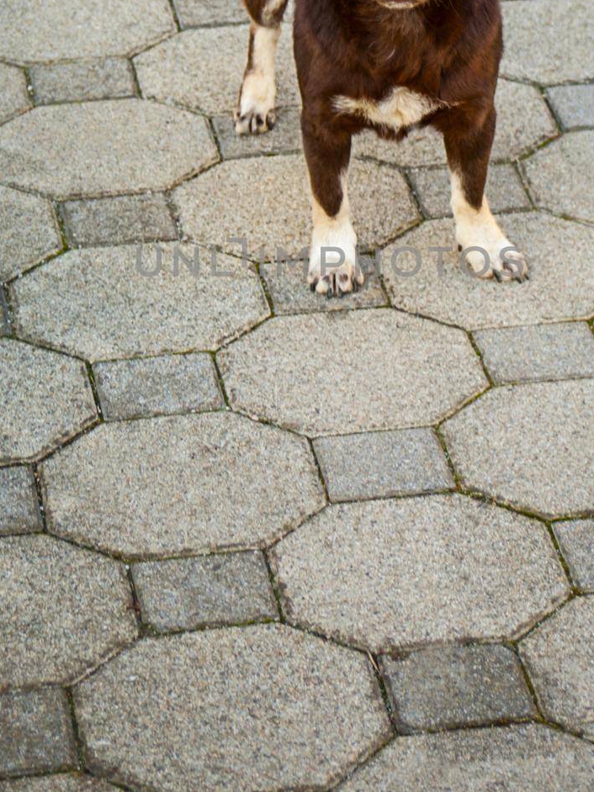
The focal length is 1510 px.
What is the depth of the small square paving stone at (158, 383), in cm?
339.8
